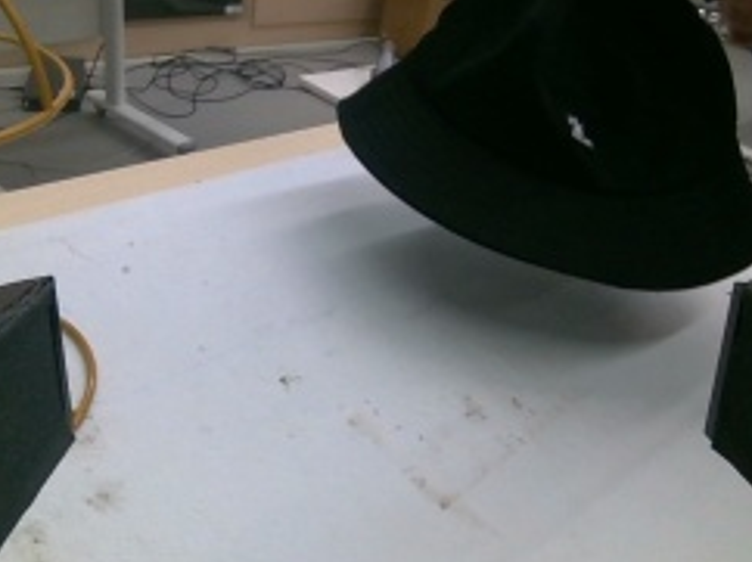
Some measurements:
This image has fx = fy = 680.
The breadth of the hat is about 270 millimeters.
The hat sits 438 millimeters from the camera.
